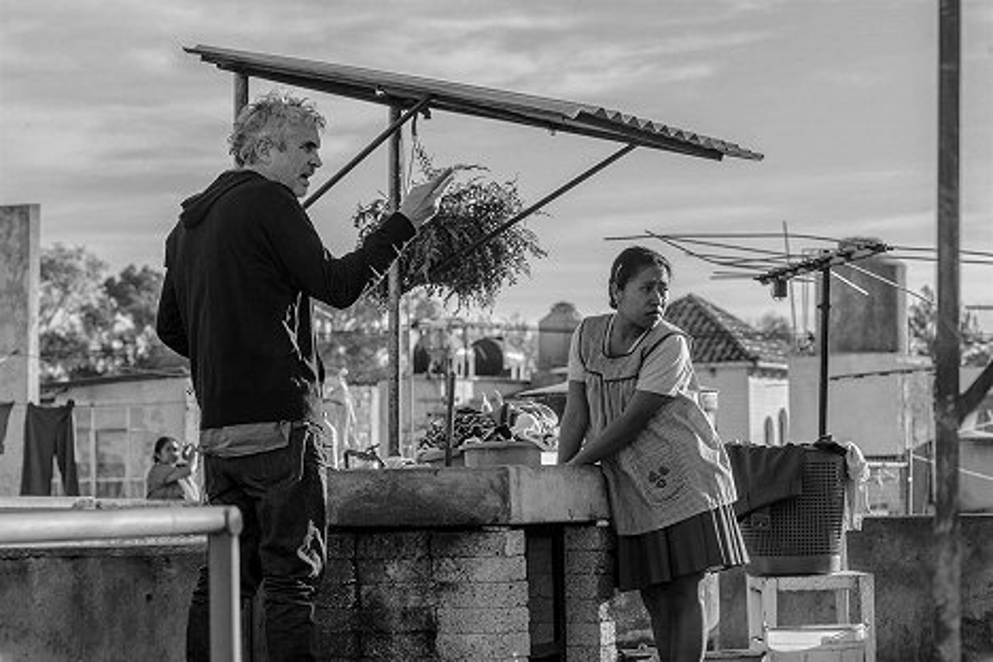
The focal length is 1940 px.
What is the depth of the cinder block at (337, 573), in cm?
663.7
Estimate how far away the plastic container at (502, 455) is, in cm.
779.3
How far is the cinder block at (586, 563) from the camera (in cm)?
702.7
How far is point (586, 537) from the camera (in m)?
7.047
